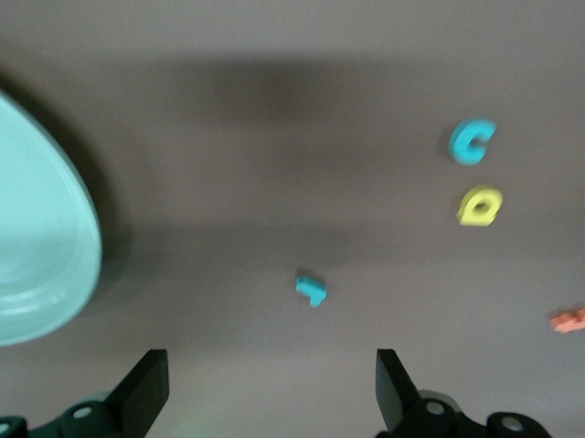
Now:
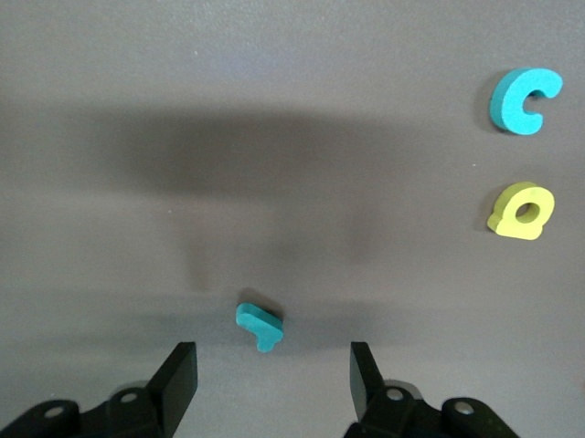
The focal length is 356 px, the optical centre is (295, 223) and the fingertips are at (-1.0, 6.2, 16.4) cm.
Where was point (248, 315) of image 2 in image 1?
[302, 284]
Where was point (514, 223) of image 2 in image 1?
[473, 216]
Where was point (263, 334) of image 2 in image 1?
[313, 296]
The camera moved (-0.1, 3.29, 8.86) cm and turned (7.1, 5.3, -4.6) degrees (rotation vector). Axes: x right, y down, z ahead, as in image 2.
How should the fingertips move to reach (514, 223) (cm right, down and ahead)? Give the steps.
Match in image 1: (473, 216)
Lens distortion: small
With the camera's turn undone = (473, 216) rotated by (-7.1, -5.3, 4.6) degrees = (433, 272)
Disparity in x = 433 - 514 = -81 px
Pixels from centre = 433 - 295 = 138 px
Depth = (focal length * move right - pixels from centre * move ahead) / disparity = (356 * (-0.1) - 138 * 8.86) / (-81) = (-35.6 - 1222.68) / (-81) = -1258.28 / (-81) = 15.5 cm
Right of the camera = (x - centre x) * depth / focal length = (514 - 295) * 15.5 / 356 = 9.5 cm
Down from the camera = (y - centre y) * depth / focal length = (223 - 223) * 15.5 / 356 = 0.0 cm
Offset = (right, down, depth) - fingertips = (9.5, 0.0, 15.5) - (-1.0, 6.2, 16.4) = (10.5, -6.2, -0.9) cm
Between the fingers? no
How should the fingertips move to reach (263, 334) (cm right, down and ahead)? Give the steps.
Match in image 1: (313, 296)
Lens distortion: small
With the camera's turn undone = (313, 296) rotated by (-7.1, -5.3, 4.6) degrees = (272, 343)
Disparity in x = 272 - 263 = 9 px, too small to triangulate
Estimated depth: about 16.8 cm
Right of the camera = (x - centre x) * depth / focal length = (263 - 295) * 16.8 / 356 = -1.5 cm
Down from the camera = (y - centre y) * depth / focal length = (334 - 223) * 16.8 / 356 = 5.2 cm
Offset = (right, down, depth) - fingertips = (-1.5, 5.2, 16.8) - (-1.0, 6.2, 16.4) = (-0.5, -1.0, 0.4) cm
Between the fingers? yes
